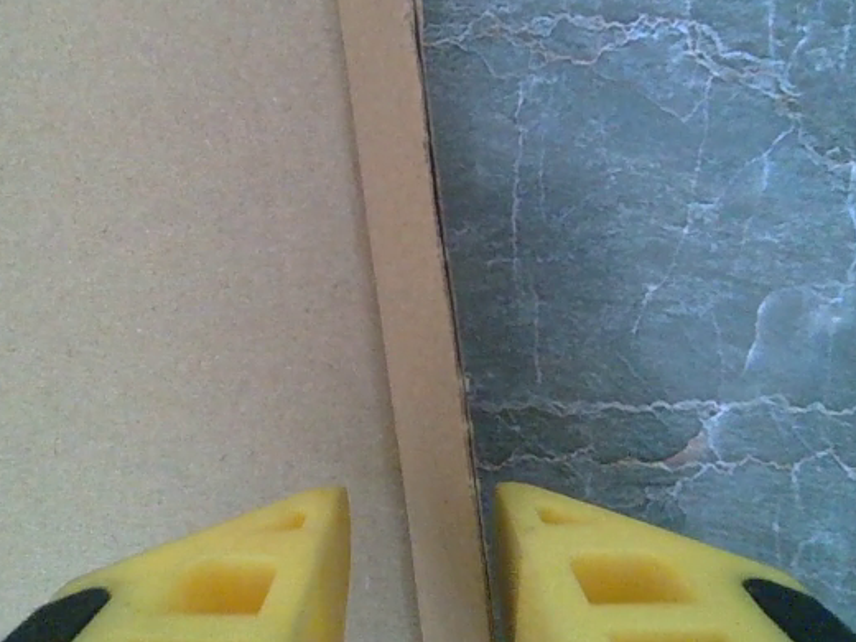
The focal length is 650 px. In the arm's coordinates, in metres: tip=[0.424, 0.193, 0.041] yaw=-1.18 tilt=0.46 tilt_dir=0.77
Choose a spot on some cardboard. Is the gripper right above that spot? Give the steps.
Cardboard: at (134, 351)
Where the gripper would land: (429, 490)
Offset right in the picture ≈ -0.058 m
Offset up in the picture ≈ 0.020 m
Picture right, in the arm's axes = (cos(yaw), sin(yaw)) = (cos(-1.18), sin(-1.18)) = (0.381, -0.925)
Picture up, in the arm's axes = (-sin(yaw), cos(yaw)) = (0.925, 0.381)
Move = offset right · picture right + offset up · picture up = -0.058 · (0.381, -0.925) + 0.020 · (0.925, 0.381) = (-0.004, 0.061) m
New position = tip + move = (0.424, 0.193) + (-0.004, 0.061) = (0.420, 0.254) m
Length of the move = √((-0.004)² + 0.061²) = 0.061 m
Lined up (within 0.02 m)? 0.061 ≥ 0.02, so no
